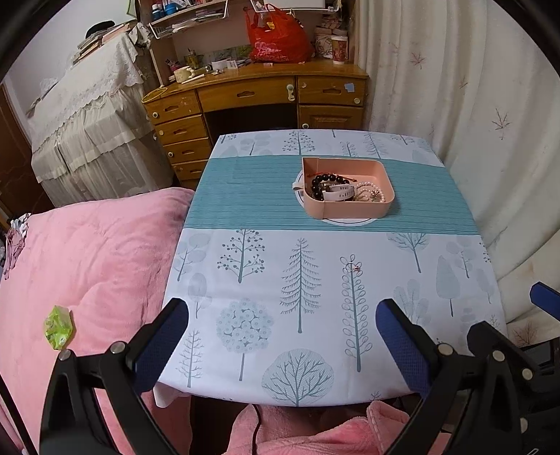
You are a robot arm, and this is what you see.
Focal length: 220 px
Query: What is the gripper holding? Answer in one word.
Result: Nothing
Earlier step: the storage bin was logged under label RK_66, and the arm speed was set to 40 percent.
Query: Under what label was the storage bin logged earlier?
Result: RK_66
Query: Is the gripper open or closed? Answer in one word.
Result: Open
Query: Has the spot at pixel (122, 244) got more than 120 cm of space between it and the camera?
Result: No
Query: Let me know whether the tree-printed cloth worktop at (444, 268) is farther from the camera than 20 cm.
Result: Yes
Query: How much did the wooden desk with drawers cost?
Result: Can't tell from the photo
